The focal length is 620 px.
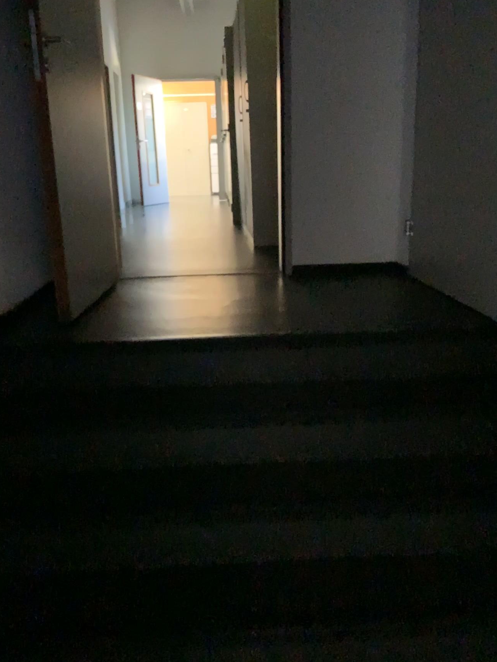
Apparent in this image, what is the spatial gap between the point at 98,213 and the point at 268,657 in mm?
1838

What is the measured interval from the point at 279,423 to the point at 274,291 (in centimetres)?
105

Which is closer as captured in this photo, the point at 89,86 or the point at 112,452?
the point at 112,452

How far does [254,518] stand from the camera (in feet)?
5.64

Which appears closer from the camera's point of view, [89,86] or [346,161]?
[89,86]

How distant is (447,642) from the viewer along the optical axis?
153cm

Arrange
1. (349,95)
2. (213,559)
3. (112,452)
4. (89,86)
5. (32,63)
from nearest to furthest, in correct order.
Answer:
(213,559), (112,452), (89,86), (32,63), (349,95)

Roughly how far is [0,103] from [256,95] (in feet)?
7.80

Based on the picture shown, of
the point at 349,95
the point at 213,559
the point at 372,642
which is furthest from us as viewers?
the point at 349,95

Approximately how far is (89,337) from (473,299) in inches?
56.9

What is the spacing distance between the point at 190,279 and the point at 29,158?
3.17 feet

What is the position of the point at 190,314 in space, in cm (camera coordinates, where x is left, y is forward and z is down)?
(23, 251, -7)

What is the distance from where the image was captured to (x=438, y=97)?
104 inches

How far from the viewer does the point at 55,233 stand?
2710 mm

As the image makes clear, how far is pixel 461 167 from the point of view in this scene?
2.43m

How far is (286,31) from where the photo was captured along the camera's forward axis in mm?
3044

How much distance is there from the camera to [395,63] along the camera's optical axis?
10.2 ft

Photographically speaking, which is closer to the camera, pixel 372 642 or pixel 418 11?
pixel 372 642

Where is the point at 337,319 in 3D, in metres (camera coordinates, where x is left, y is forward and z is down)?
(-0.34, 2.37, -0.04)

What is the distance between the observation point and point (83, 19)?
2.41m

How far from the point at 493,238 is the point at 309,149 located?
1284mm

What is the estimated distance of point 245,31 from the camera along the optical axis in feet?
14.7

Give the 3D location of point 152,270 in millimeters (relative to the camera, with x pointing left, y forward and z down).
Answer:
(532, 3445, -335)
